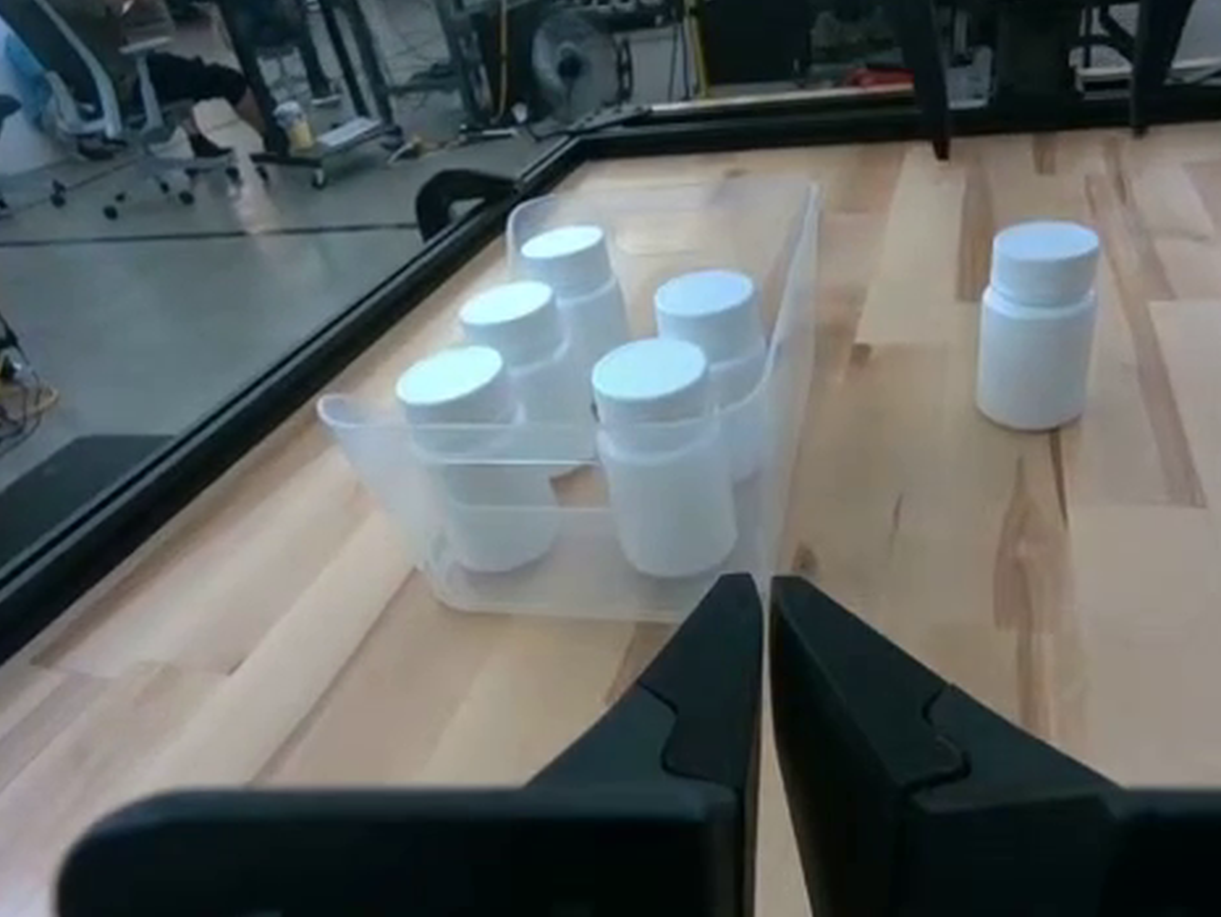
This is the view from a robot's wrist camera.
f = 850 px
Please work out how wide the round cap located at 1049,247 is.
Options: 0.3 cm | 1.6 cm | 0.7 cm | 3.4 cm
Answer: 3.4 cm
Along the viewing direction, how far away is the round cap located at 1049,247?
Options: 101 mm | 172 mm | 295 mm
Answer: 295 mm
